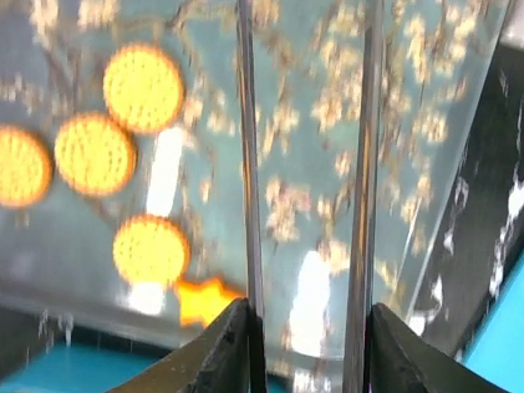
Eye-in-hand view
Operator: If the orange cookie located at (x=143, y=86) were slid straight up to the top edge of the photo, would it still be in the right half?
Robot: no
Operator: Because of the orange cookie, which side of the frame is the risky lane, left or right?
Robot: left
